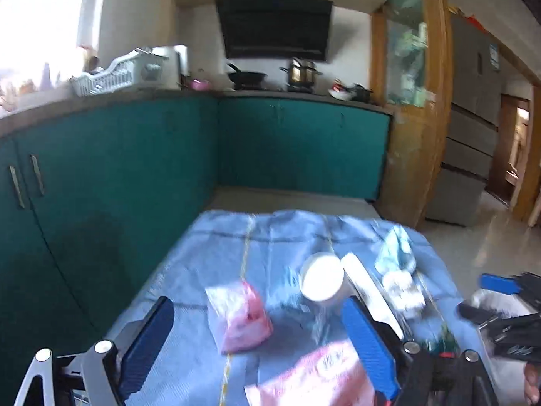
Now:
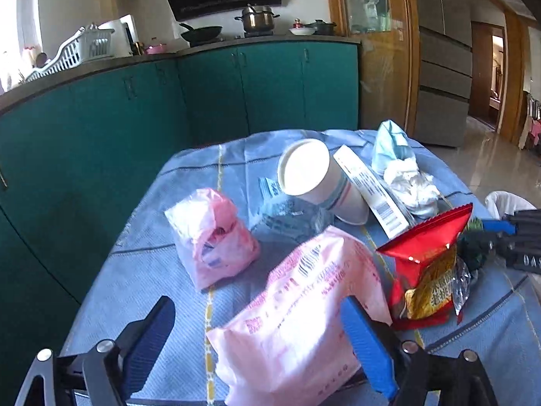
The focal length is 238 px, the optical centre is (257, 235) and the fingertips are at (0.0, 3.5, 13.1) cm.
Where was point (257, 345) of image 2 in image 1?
[278, 405]
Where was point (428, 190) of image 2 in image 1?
[416, 300]
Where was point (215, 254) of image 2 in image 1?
[241, 332]
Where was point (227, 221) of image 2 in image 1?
[255, 313]
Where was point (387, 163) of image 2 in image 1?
[389, 267]
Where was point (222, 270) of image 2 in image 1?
[242, 343]
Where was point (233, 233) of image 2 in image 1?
[258, 320]
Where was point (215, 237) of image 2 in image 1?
[245, 322]
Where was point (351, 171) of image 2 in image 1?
[355, 277]
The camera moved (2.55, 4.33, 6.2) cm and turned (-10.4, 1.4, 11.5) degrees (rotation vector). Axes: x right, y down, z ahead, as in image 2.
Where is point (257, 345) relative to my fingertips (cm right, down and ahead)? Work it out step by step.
Same point in image 1: (278, 405)
Lens distortion: too large to triangulate
Estimated depth ≈ 11.4 cm
Right of the camera ≈ 0.0 cm
Down from the camera ≈ 5.7 cm
Offset = (right, down, depth) - fingertips = (0.0, 5.7, 11.4) - (0.0, 3.5, 13.1) = (0.0, 2.2, -1.7) cm
Between the fingers? maybe
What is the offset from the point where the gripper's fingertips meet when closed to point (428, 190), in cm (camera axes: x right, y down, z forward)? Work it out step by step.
Same point in image 1: (416, 300)
Lens distortion: too large to triangulate
Estimated depth ≈ 20.2 cm
Right of the camera ≈ 18.3 cm
Down from the camera ≈ -4.8 cm
Offset = (right, down, depth) - fingertips = (18.3, -4.8, 20.2) - (0.0, 3.5, 13.1) = (18.3, -8.3, 7.1) cm
Between the fingers? no
